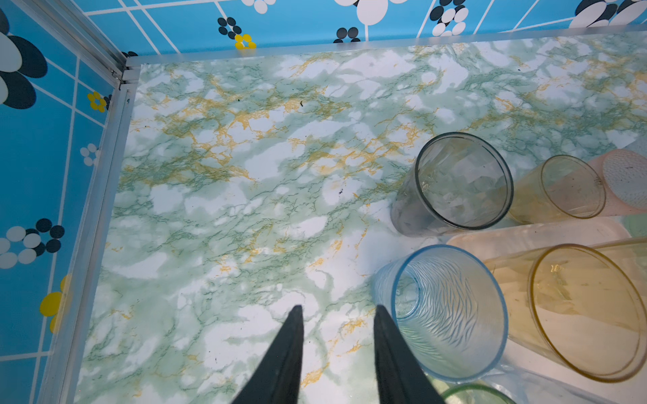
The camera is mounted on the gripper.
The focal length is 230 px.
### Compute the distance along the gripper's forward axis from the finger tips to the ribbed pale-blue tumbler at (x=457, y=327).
6.8 centimeters.

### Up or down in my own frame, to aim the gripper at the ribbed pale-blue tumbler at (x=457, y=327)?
Down.

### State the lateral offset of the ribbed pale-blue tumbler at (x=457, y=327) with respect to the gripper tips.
Right: 11.0 centimeters.

